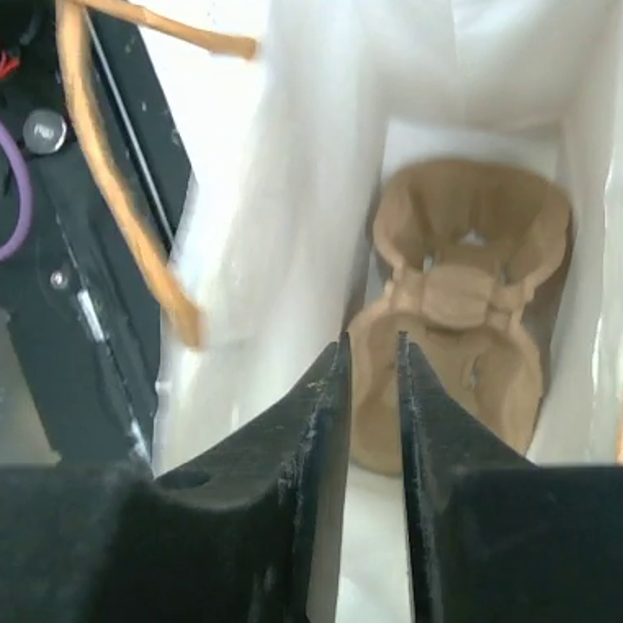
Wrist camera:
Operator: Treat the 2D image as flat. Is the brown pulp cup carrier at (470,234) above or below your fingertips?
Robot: above
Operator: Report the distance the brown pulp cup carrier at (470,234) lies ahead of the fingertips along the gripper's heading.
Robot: about 19.9 cm
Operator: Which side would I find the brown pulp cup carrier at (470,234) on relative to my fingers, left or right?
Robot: right
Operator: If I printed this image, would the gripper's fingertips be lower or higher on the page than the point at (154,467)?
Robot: higher
